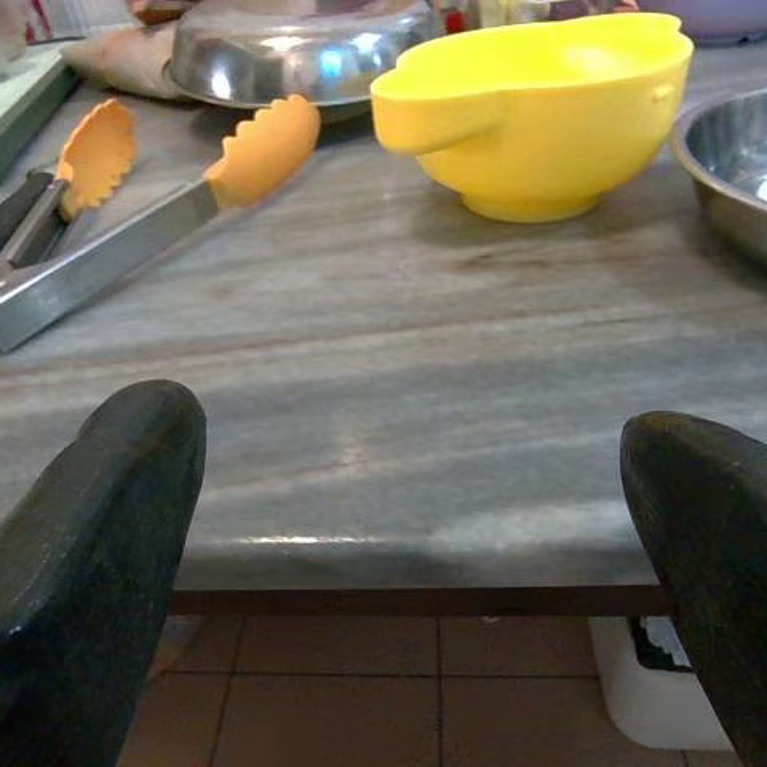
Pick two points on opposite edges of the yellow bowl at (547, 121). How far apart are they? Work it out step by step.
Physical size ≈ 10.0 cm
Edge pixels: (380, 140), (680, 107)
Apparent size = √((680 - 380)² + (140 - 107)²) = 302 px
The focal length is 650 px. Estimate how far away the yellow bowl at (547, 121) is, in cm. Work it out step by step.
Distance from the camera = focal length × physical size / apparent size = 650 × 10.0 / 302 = 21.5 cm
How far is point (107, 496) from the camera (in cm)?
6.6
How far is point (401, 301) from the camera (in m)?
0.212
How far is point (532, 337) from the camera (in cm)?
19.0
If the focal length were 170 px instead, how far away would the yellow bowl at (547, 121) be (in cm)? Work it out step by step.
Distance from the camera = focal length × physical size / apparent size = 170 × 10.0 / 302 = 5.6 cm
